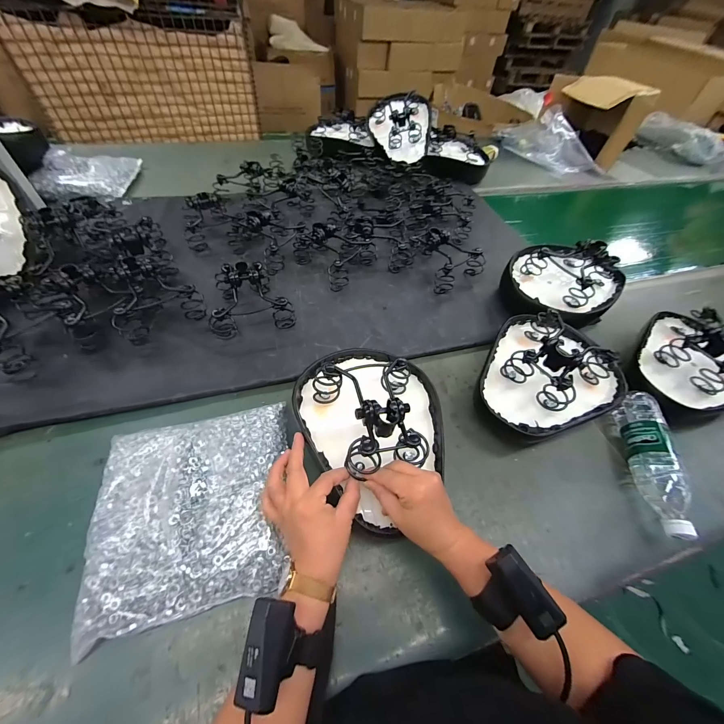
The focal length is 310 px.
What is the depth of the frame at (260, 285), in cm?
61.8
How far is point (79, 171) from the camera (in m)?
0.849
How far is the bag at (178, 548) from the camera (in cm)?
42.3
